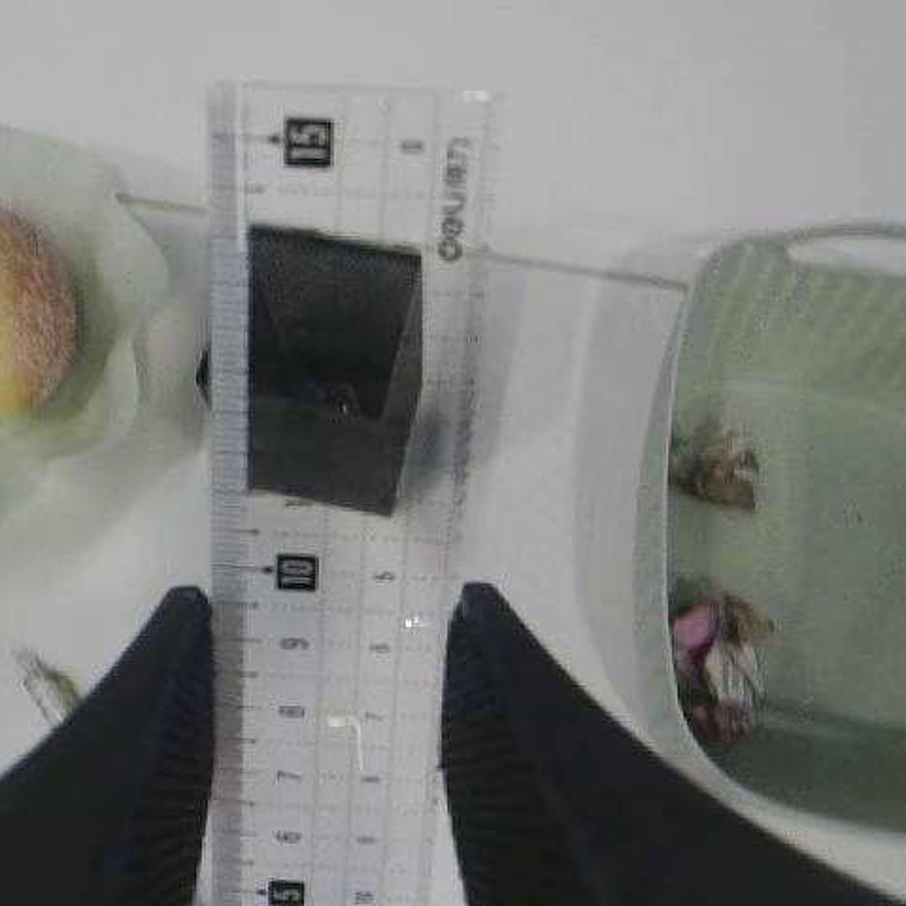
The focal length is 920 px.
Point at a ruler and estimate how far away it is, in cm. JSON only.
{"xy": [333, 595], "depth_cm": 11.3}
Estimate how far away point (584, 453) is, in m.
0.431
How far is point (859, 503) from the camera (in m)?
0.408
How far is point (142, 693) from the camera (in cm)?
8.9
